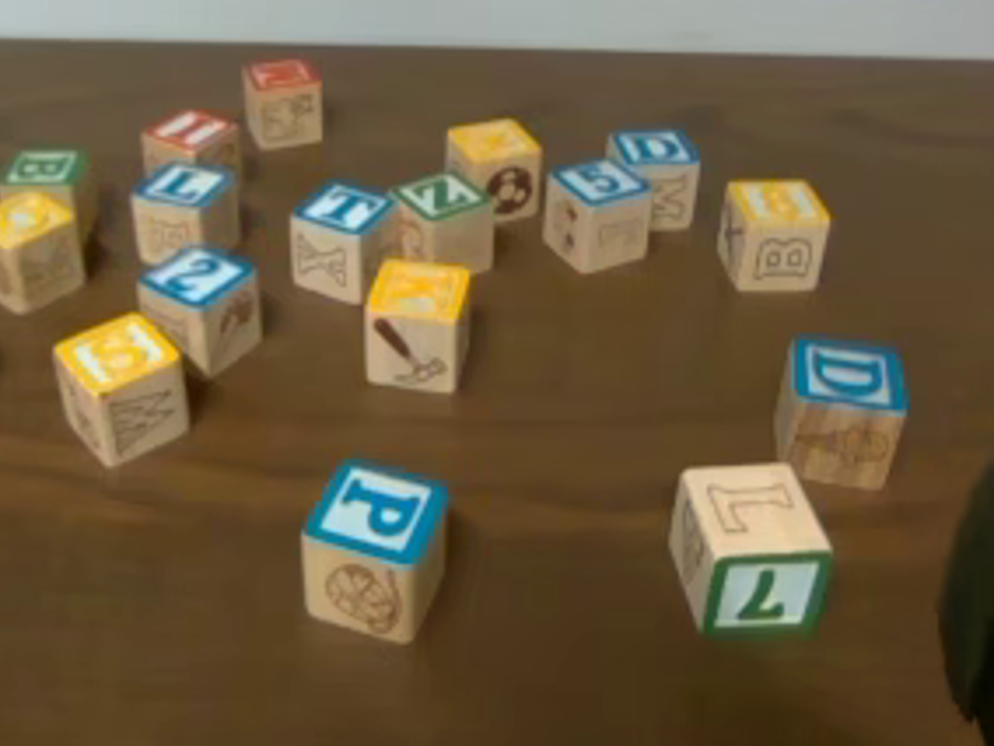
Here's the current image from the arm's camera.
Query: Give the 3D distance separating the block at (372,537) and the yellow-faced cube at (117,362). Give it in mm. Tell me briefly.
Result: Somewhere around 104 mm.
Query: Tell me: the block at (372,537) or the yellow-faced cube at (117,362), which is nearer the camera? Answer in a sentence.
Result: The block is closest.
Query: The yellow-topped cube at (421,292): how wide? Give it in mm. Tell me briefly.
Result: Around 33 mm, I'd say.
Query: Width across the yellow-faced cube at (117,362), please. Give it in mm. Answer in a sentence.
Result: It's about 37 mm across.
